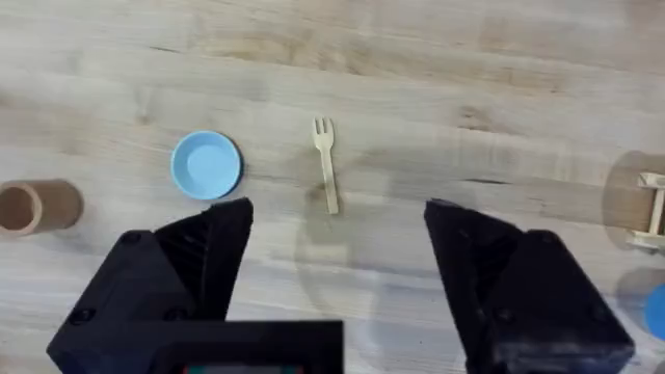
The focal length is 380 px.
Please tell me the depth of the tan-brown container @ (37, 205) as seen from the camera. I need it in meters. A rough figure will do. 0.39 m.
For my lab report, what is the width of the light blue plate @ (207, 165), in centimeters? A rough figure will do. 8 cm.
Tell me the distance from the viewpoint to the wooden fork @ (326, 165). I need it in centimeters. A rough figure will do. 44 cm.
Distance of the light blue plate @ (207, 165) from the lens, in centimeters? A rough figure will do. 44 cm.
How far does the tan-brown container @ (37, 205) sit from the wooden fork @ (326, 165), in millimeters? 300 mm.
